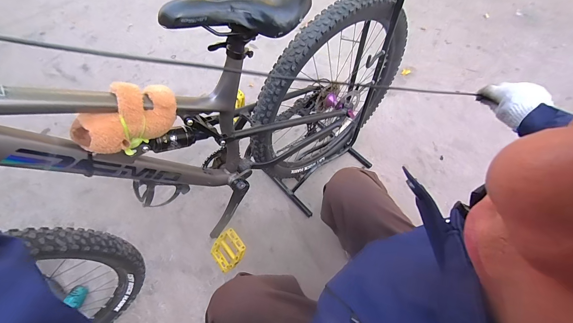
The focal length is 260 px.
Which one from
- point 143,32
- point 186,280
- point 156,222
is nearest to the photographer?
point 186,280

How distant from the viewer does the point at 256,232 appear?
1.045 metres

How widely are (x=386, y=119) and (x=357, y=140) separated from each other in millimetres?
232

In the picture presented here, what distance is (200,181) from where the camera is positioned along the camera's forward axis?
2.279 ft

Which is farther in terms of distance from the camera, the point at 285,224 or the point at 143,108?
the point at 285,224

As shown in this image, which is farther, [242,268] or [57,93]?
[242,268]

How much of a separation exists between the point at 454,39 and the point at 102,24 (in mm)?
2374

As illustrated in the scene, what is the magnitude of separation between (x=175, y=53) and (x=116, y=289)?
1.416 m

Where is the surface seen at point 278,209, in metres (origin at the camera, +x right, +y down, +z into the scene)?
(-0.032, 0.200, 1.089)

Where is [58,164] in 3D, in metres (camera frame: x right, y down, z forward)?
(-0.372, 0.005, 0.430)

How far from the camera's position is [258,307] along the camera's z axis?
1.411 feet

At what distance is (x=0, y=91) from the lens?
13.37 inches

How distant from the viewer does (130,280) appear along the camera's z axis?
766 millimetres

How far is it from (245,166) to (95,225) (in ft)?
2.423

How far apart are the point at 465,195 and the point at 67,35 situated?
2.541 meters

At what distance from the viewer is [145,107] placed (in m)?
0.463

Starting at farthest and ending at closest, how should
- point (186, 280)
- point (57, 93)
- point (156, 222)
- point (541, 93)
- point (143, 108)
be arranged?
point (156, 222)
point (186, 280)
point (541, 93)
point (143, 108)
point (57, 93)

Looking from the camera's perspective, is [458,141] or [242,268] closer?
[242,268]

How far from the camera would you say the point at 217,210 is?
3.628 feet

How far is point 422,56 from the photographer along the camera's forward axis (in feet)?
4.864

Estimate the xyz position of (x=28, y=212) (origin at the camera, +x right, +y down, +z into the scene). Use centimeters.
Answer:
(-109.2, 21.4, 111.3)

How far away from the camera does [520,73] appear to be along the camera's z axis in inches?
55.62

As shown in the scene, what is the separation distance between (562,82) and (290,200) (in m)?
1.568
